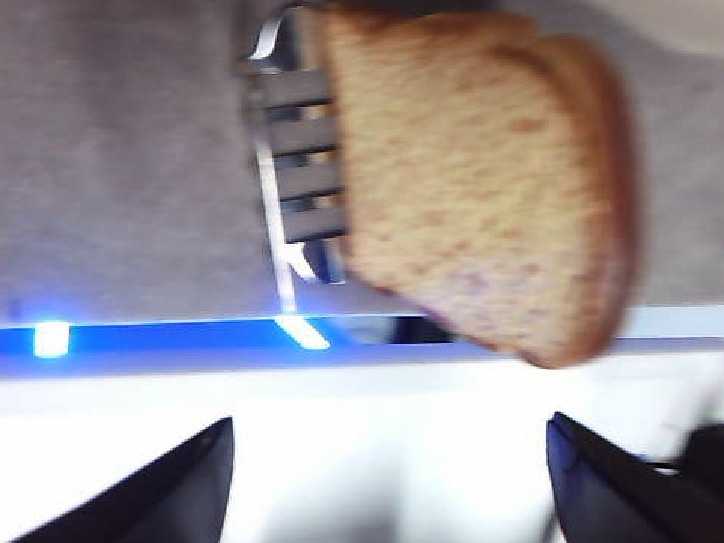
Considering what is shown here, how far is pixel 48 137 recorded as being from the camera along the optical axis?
247 millimetres

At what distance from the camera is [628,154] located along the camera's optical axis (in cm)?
17.6

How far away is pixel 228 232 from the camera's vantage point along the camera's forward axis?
0.937 ft

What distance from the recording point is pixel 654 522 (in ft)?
0.292

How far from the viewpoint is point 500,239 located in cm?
21.3

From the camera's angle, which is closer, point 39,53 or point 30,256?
point 39,53

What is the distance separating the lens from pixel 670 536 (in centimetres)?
8.5

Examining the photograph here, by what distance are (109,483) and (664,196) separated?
32.2cm

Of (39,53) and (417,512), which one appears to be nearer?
(39,53)

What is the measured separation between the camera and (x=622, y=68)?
340 mm

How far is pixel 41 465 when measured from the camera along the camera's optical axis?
0.289 meters

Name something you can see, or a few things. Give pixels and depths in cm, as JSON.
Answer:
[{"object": "rack", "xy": [294, 148], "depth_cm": 28.5}, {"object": "bread", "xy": [486, 179], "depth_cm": 21.2}]

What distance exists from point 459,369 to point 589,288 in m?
0.190

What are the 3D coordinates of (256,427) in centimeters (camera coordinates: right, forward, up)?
(-5.0, 32.6, -7.5)

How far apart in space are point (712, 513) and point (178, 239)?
0.229 metres

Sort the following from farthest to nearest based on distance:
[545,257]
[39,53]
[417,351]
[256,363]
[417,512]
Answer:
[417,512] > [417,351] > [256,363] > [39,53] > [545,257]

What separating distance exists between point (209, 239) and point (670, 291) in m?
0.282

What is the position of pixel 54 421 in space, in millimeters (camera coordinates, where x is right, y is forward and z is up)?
(-126, 285, -62)
